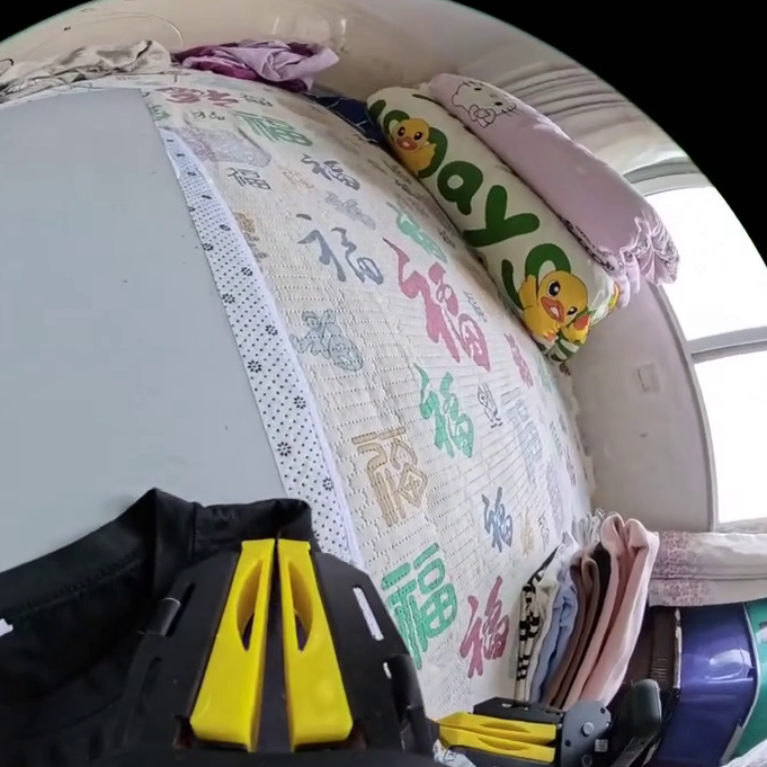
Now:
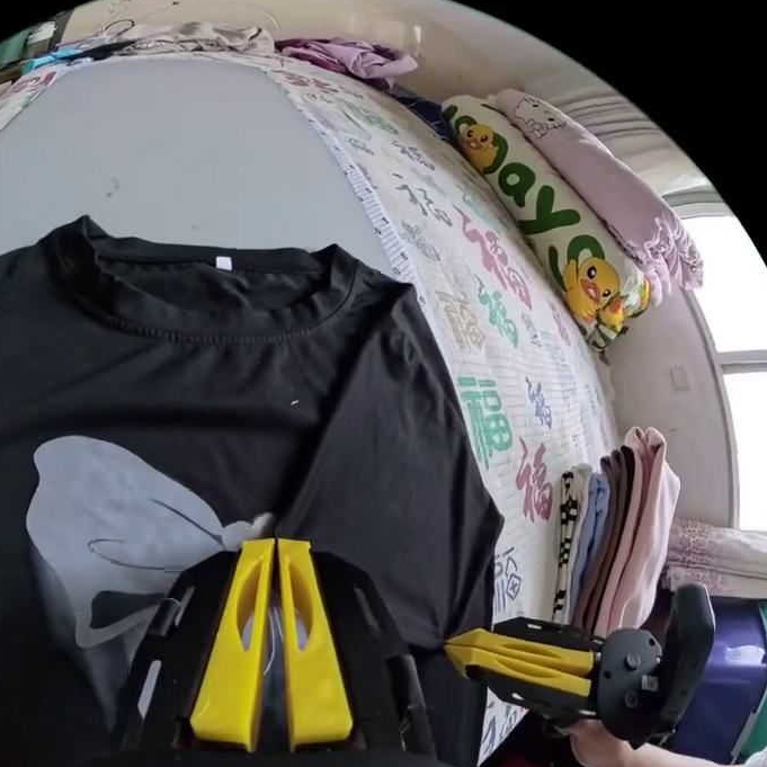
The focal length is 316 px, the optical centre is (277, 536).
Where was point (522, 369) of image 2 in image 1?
[477, 490]
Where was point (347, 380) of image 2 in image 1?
hidden
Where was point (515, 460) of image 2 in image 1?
[459, 629]
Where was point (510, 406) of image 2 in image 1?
[458, 563]
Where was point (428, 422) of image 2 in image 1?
hidden
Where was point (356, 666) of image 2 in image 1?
on the gripper
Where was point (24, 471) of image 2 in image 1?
out of view
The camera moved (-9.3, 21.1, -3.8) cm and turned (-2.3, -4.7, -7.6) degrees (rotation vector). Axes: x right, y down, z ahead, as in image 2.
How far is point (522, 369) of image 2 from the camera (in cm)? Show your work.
Match in image 1: (477, 490)
Lens distortion: too large to triangulate
Depth by eye ~ 34.5 cm
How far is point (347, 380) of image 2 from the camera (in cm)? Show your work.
Match in image 1: hidden, so can't triangulate
Depth by eye ~ 20.8 cm
